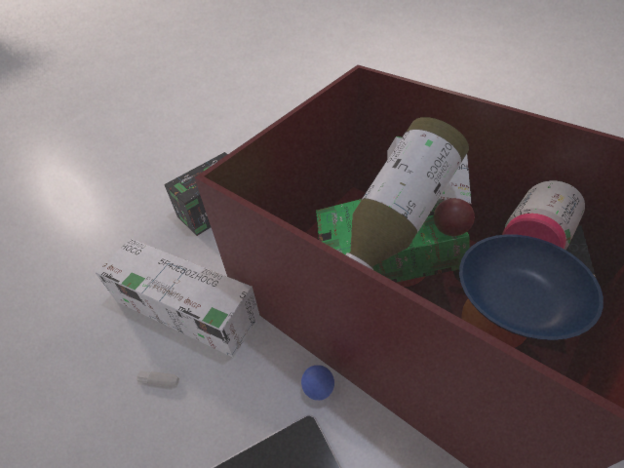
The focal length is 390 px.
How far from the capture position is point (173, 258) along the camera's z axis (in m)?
0.524

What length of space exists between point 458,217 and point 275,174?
227mm

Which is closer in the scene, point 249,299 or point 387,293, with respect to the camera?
point 387,293

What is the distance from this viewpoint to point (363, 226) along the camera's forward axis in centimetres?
36.4

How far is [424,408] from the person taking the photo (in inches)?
15.39

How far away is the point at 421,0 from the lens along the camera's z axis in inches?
52.67

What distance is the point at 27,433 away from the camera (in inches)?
17.56

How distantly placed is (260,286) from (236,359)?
0.352ft

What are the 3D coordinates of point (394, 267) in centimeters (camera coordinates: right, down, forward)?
(9.4, 3.8, 45.3)

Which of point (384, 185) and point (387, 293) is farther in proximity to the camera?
point (384, 185)

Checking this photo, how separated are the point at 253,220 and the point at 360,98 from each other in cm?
30.3

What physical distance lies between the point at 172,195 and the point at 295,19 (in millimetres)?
927

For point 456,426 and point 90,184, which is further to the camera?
point 90,184

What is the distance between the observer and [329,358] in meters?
0.473

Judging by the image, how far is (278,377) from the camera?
1.579 feet

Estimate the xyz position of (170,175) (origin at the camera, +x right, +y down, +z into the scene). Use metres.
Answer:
(-0.277, -0.115, 0.761)

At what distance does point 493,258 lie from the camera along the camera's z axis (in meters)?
0.412
